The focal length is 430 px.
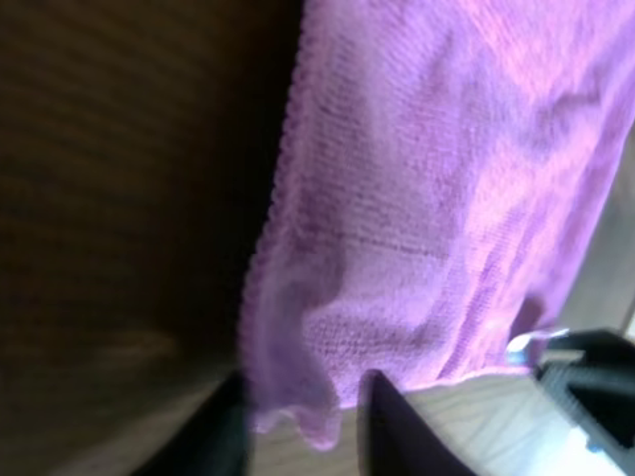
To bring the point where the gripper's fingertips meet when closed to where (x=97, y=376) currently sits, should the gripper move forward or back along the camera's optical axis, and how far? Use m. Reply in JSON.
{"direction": "back", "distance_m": 0.017}

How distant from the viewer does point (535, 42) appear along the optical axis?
0.151 metres

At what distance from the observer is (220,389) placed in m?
0.085

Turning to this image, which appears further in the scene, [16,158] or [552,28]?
[552,28]

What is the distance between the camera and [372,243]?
0.362ft

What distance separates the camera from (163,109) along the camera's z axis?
0.233ft

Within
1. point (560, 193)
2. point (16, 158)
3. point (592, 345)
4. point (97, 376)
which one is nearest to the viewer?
point (16, 158)

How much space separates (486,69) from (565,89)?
7.3cm

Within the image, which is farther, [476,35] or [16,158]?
[476,35]

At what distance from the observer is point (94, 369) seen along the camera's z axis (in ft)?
0.252

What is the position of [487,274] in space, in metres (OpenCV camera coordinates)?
(0.075, 0.016, 0.191)

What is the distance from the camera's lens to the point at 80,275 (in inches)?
2.74

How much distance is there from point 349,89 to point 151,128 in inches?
1.64

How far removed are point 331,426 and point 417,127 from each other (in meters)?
0.082

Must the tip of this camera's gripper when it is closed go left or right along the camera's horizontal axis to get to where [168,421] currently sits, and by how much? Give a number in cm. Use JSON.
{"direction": "left", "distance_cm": 2.9}

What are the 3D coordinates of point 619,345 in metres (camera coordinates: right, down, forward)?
(0.196, 0.070, 0.282)

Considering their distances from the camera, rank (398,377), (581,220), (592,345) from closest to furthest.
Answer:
(398,377)
(581,220)
(592,345)

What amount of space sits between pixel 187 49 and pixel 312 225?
42mm

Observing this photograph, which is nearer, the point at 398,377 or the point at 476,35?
the point at 476,35

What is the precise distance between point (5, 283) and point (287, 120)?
55mm

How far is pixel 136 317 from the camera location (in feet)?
0.262

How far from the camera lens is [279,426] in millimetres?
127

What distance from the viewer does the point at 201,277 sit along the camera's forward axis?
8.8 cm

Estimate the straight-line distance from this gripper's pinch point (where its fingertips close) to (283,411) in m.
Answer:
0.007

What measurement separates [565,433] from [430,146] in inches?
27.11

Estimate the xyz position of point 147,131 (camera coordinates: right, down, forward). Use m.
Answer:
(-0.028, -0.018, 0.070)

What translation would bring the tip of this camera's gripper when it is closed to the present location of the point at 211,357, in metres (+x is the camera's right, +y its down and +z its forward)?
(-0.020, -0.006, 0.002)
